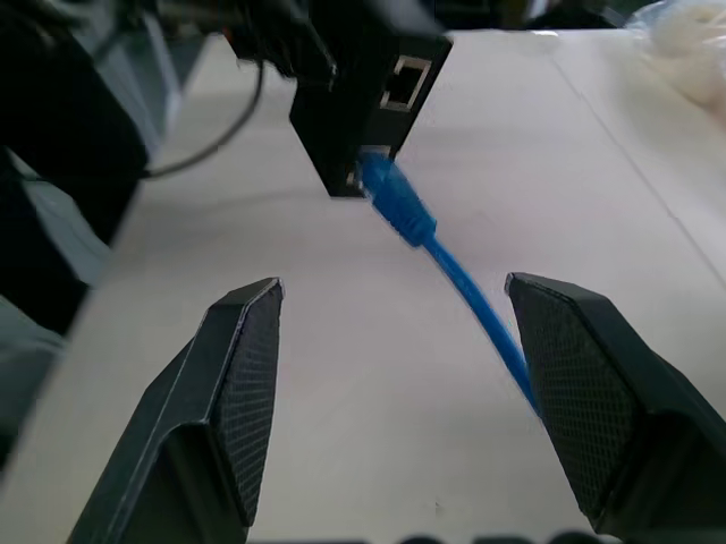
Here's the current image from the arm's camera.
camera depth of pixel (706, 113):
434 mm.
pixel (600, 355) camera depth:
66 mm.
pixel (619, 181) depth value:
372 mm.
depth of pixel (596, 322):
70 mm.
nearer of pixel (550, 110) and pixel (269, 372):
Pixel (269, 372).
pixel (661, 94) depth:
461 mm.
